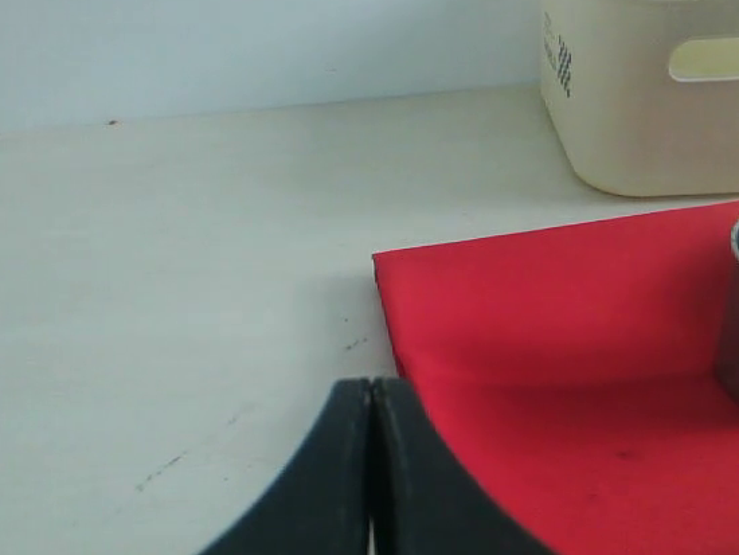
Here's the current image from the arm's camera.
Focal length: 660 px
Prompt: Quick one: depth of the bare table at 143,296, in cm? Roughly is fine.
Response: 44cm

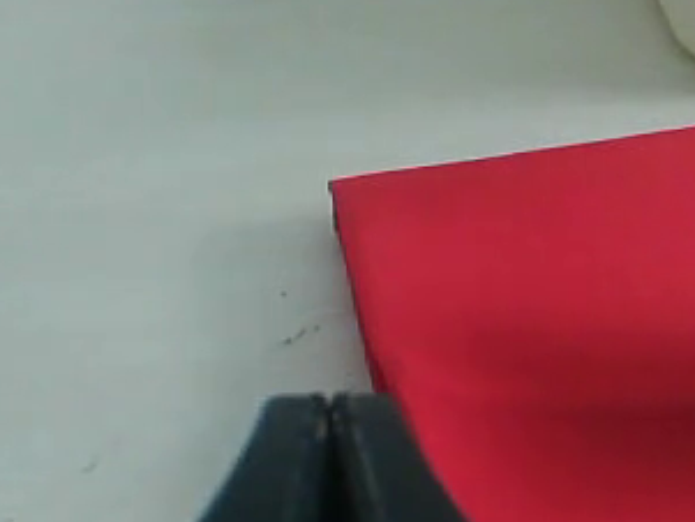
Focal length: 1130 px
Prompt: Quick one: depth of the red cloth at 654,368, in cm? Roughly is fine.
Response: 34cm

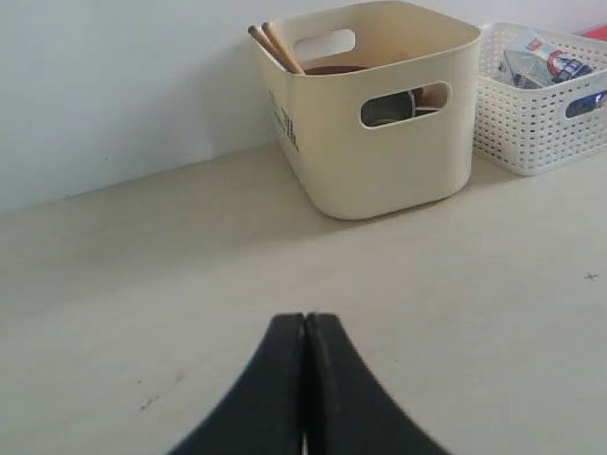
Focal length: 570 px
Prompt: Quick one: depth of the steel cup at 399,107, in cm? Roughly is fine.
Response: 49cm

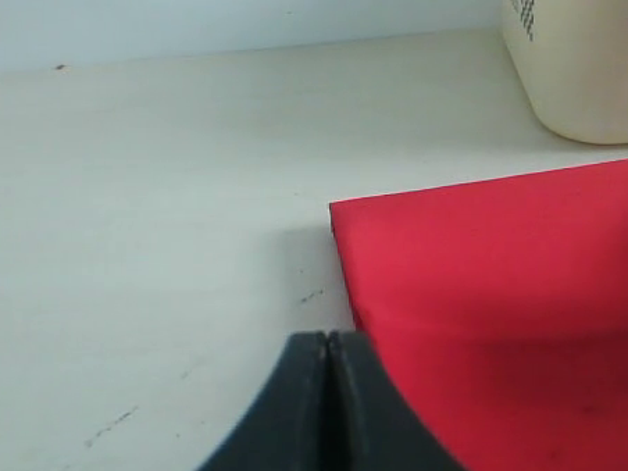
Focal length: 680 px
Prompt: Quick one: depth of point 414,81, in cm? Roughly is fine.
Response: 58cm

